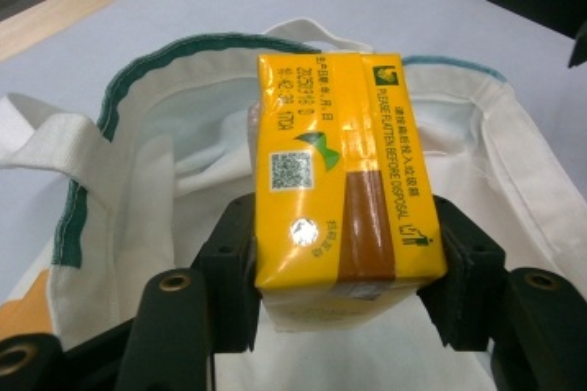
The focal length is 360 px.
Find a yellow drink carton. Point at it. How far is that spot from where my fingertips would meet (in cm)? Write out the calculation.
Where the fingertips would meet: pixel (333, 221), depth: about 11.4 cm
Yellow drink carton: pixel (350, 250), depth: about 7.4 cm
Forward = object depth - fingertip depth = 7.4 - 11.4 = -4.0 cm
Right of the fingertips: about 0.0 cm
Down from the fingertips: about 0.3 cm
Distance = sqrt(forward^2 + right^2 + down^2) = sqrt((-4.0)^2 + 0.0^2 + 0.3^2) = 4.0 cm
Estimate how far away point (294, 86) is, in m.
0.08
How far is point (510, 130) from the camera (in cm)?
21.1
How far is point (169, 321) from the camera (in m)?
0.06
